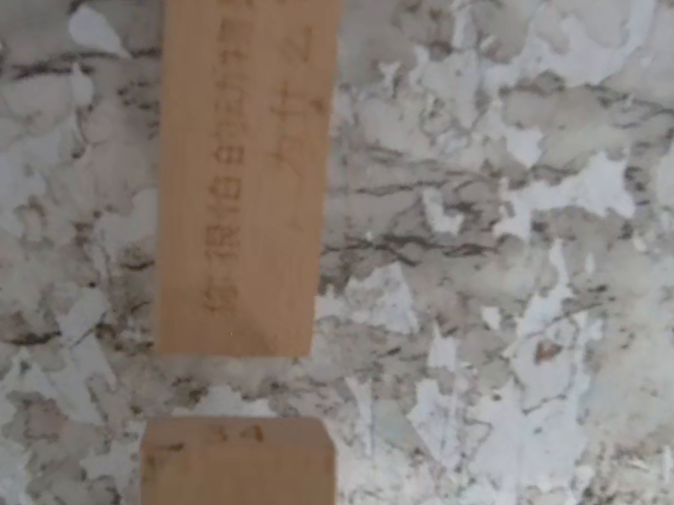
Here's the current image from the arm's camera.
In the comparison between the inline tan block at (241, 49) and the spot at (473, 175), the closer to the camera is the inline tan block at (241, 49).
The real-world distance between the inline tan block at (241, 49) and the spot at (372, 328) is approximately 56 mm.
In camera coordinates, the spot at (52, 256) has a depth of 104 mm.
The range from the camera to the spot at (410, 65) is 118 mm.
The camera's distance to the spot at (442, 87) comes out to 120 mm.
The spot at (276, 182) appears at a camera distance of 93 mm.
